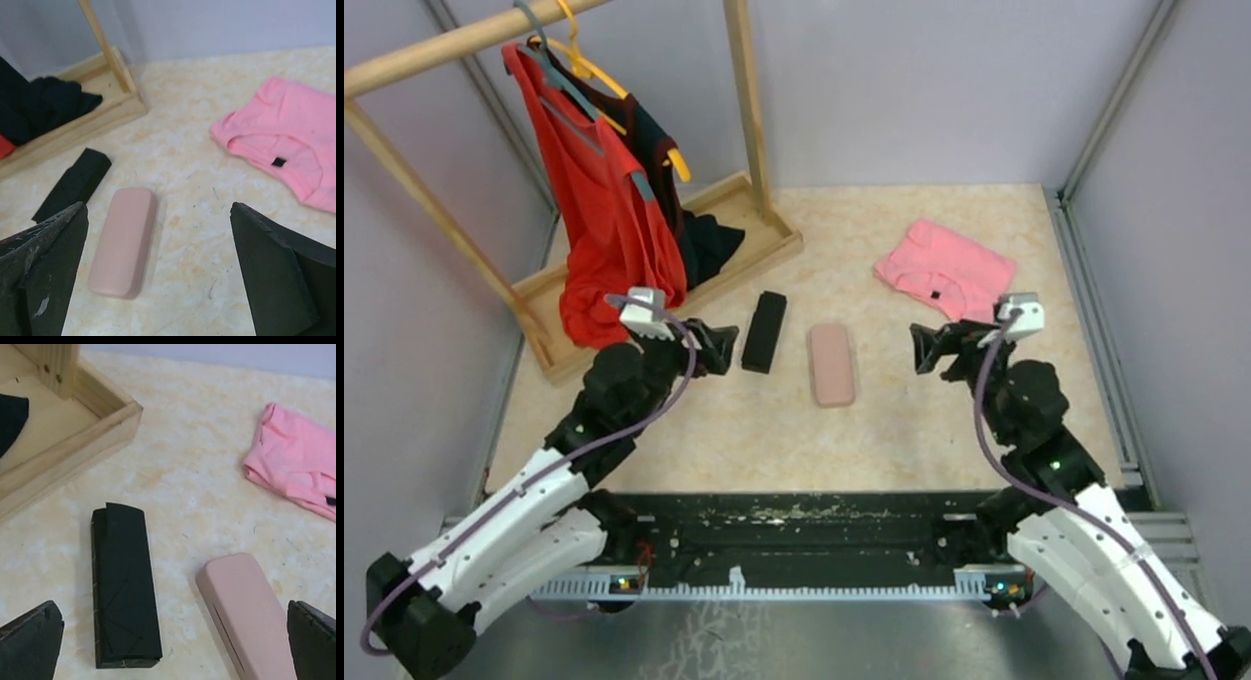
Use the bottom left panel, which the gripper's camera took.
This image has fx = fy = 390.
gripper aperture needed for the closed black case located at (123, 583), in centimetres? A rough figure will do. 6 centimetres.
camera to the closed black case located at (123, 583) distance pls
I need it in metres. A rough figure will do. 0.35 metres.
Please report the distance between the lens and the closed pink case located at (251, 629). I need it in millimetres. 386 millimetres.
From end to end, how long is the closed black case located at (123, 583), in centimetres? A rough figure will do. 16 centimetres.
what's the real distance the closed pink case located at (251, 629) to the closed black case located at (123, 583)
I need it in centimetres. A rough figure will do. 14 centimetres.
